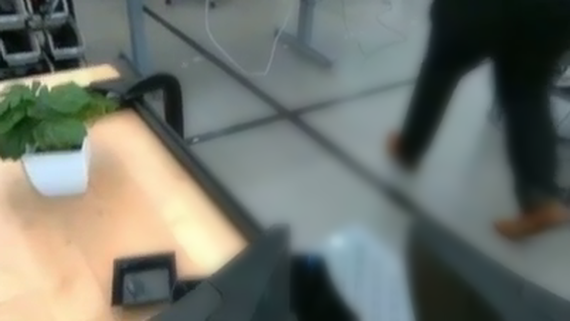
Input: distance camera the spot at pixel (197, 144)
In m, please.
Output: Around 2.24 m.
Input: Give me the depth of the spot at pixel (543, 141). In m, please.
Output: The depth is 1.60 m.
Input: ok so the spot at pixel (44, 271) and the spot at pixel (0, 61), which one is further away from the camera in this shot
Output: The farther one is the spot at pixel (0, 61).
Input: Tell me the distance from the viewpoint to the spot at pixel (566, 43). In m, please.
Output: The spot at pixel (566, 43) sits about 1.41 m away.
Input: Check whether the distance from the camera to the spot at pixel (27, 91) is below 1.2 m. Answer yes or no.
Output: yes
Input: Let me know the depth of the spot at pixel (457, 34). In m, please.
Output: 1.54 m or so.
